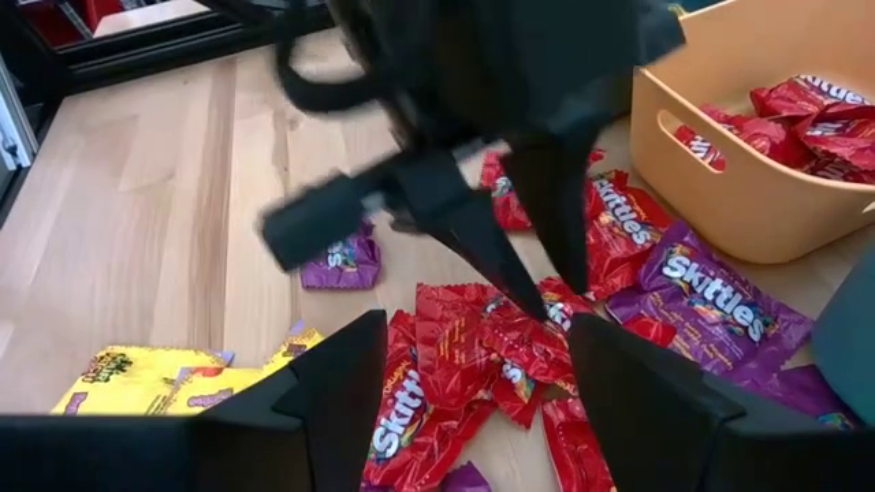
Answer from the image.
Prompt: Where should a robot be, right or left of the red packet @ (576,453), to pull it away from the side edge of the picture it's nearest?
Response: Left.

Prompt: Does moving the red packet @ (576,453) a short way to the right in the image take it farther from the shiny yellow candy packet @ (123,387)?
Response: Yes.

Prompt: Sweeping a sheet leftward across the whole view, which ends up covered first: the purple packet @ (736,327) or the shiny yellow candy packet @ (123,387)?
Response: The purple packet.

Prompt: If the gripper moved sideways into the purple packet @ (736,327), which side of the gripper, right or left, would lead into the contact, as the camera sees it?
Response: Right.

